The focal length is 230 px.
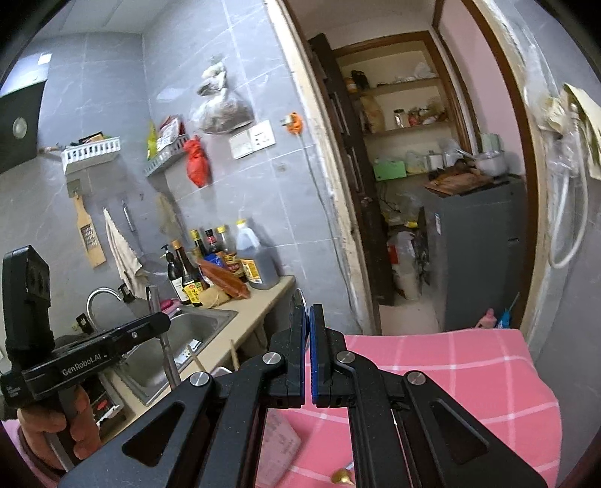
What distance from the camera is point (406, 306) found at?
1583mm

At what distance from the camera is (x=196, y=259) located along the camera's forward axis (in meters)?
0.746

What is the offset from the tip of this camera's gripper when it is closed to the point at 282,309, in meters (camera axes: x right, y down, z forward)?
(-0.082, 0.195, 0.803)

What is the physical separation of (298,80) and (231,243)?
0.663 metres

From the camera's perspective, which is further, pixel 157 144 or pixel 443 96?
pixel 443 96

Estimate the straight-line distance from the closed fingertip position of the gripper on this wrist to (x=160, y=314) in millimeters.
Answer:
129

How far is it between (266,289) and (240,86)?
28.44 inches

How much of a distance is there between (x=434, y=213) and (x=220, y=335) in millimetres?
1097

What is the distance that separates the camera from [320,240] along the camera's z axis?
0.751m

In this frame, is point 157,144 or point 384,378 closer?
point 384,378

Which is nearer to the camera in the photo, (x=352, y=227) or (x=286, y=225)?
(x=352, y=227)

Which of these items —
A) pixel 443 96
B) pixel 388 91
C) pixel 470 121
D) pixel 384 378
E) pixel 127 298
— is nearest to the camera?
pixel 384 378

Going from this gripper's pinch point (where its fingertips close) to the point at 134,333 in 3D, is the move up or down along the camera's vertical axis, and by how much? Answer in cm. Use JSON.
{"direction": "down", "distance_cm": 2.6}

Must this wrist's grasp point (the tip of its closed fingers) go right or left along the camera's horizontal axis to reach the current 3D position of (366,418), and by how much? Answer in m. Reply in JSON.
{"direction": "right", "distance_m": 0.016}

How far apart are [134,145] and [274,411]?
3.694ft

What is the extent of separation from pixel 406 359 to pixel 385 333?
1.193 metres

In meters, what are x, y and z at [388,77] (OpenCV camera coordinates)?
(0.717, -1.457, 1.406)

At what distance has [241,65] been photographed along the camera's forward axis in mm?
576

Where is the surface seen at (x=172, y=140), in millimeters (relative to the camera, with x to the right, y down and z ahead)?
(-499, -433, 711)

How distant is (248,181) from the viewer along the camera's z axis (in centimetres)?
76.3

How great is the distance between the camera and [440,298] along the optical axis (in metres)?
1.176

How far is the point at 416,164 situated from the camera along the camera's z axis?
159.0 centimetres

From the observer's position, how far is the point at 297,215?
2.447ft

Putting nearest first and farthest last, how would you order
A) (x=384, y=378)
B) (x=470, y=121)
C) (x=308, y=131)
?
1. (x=384, y=378)
2. (x=308, y=131)
3. (x=470, y=121)

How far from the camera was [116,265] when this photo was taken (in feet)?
2.256

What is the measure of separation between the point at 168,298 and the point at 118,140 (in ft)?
2.317

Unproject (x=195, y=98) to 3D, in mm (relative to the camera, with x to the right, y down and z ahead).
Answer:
(-424, -613, 695)
